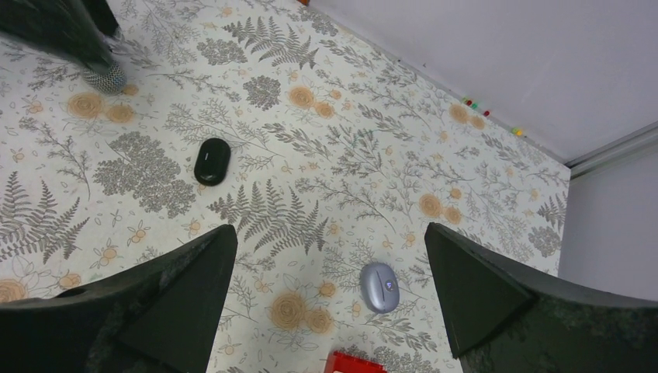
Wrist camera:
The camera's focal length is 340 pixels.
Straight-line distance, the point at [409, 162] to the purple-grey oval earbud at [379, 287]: 21.2 cm.
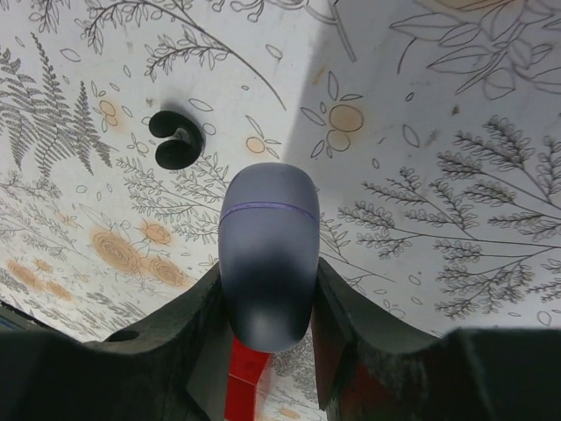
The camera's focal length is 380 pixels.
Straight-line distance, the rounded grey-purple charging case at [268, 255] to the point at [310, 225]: 1.5 cm.
